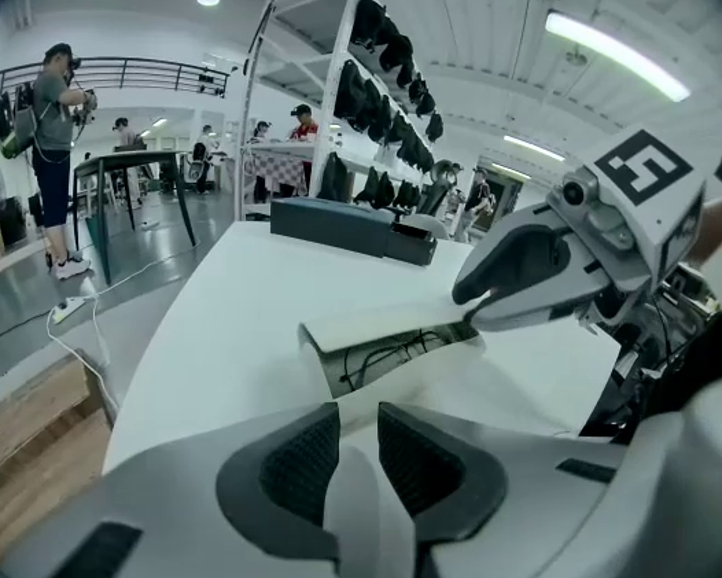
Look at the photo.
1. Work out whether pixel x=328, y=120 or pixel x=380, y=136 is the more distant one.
pixel x=380, y=136
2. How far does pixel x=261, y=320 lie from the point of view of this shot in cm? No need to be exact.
19
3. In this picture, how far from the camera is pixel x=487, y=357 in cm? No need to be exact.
20
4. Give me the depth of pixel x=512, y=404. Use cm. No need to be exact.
14
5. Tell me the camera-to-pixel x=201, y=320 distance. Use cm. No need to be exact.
17
